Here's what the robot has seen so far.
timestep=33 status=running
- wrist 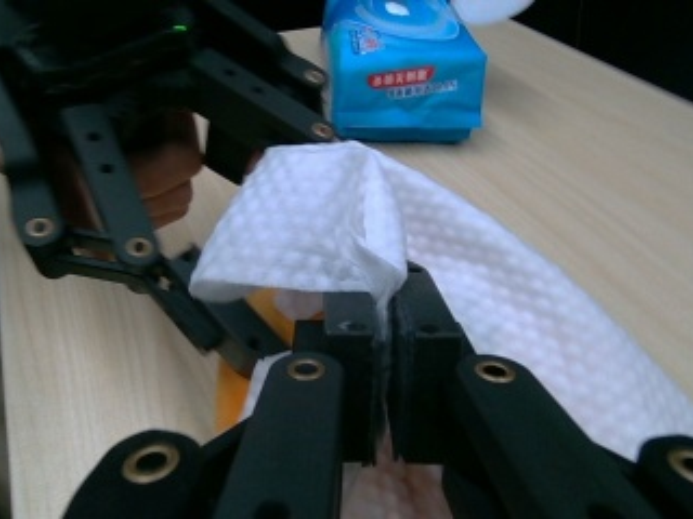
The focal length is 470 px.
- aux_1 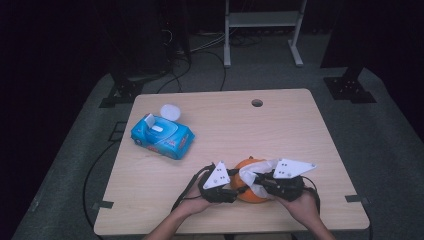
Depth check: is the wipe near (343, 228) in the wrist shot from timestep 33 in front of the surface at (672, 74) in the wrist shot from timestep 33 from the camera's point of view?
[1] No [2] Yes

2

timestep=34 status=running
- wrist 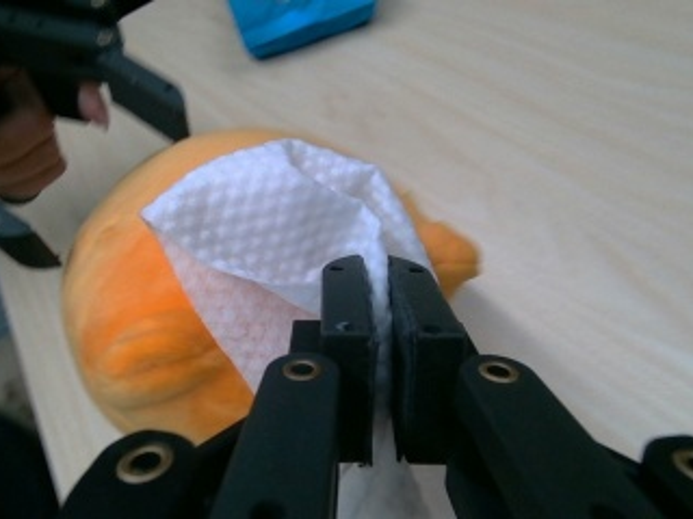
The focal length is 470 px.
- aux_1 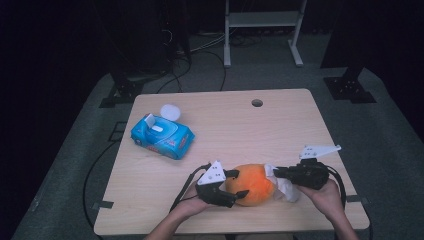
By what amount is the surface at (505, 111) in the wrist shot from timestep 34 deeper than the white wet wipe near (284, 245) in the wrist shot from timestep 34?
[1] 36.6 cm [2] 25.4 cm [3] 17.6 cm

3

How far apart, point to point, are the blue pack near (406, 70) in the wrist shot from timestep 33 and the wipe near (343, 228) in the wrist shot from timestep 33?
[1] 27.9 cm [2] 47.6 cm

1

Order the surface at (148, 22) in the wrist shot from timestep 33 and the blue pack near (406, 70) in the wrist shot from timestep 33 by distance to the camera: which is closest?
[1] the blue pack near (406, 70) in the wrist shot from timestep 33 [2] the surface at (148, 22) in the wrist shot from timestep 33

2

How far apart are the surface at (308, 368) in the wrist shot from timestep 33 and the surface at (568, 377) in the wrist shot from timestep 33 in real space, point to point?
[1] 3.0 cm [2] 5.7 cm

2

